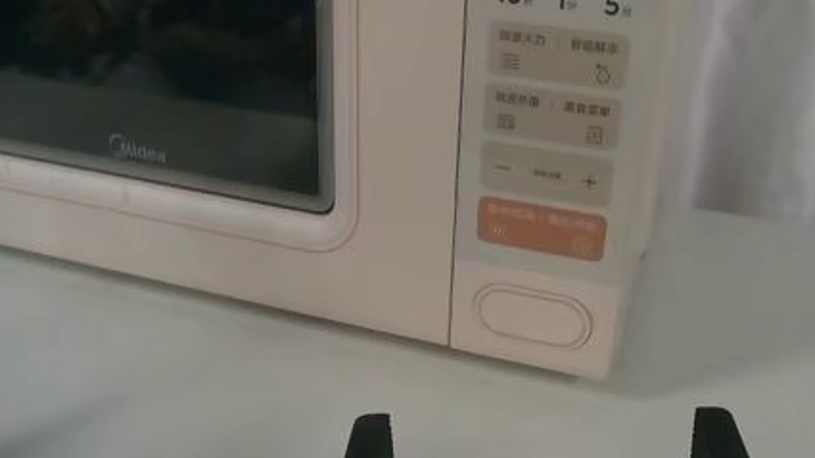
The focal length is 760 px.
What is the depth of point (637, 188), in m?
0.33
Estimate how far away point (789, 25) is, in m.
0.62
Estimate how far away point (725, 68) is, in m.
0.65
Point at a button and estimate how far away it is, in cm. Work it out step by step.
Location: (522, 313)
Edges: (476, 304), (591, 327)
Apparent size = sqrt((591 - 476)**2 + (327 - 304)**2) = 117 px
Actual size ~ 5.6 cm
Depth = focal length * actual size / apparent size = 760 * 5.6 / 117 = 36.4 cm
